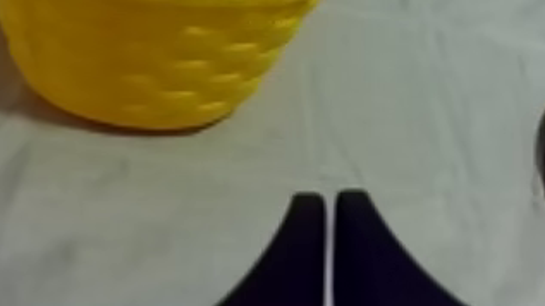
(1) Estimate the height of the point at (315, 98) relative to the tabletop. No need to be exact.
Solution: 0 cm
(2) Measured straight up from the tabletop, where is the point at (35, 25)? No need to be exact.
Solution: 7 cm
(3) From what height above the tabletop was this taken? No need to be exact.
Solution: 28 cm
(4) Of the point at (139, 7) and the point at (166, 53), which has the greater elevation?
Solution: the point at (139, 7)
